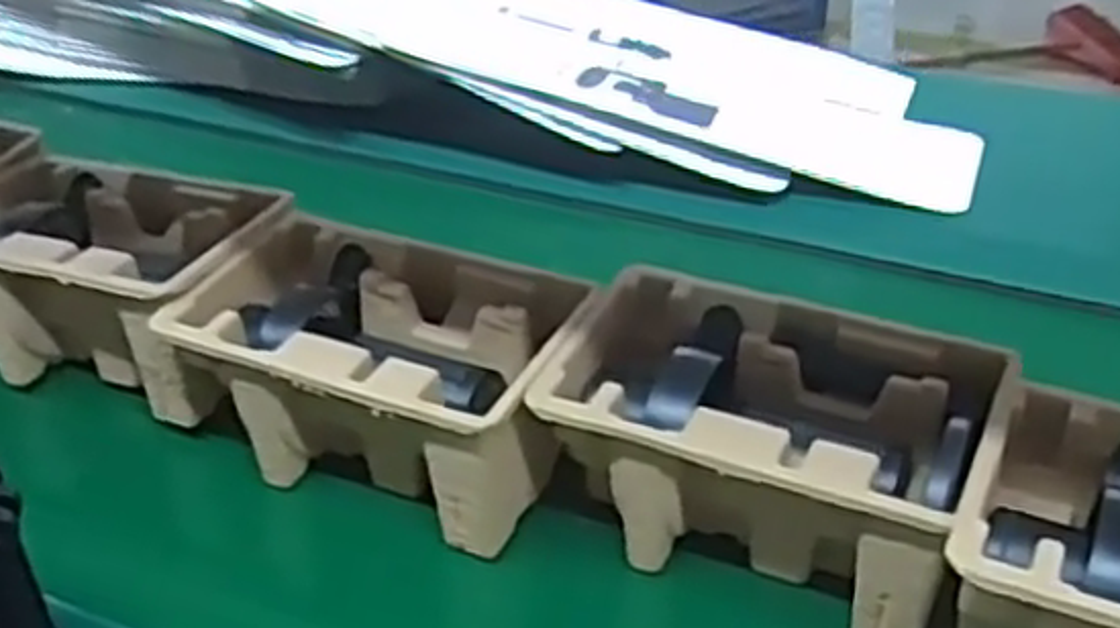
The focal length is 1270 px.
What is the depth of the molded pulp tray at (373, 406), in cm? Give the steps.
Endpoints: (156, 333), (547, 426)
Real span ~ 23.8 cm
Span in the image = sqrt((547 - 156)**2 + (426 - 333)**2) = 402 px
Distance from the camera = focal length * real span / span in the image = 1270 * 23.8 / 402 = 75.2 cm
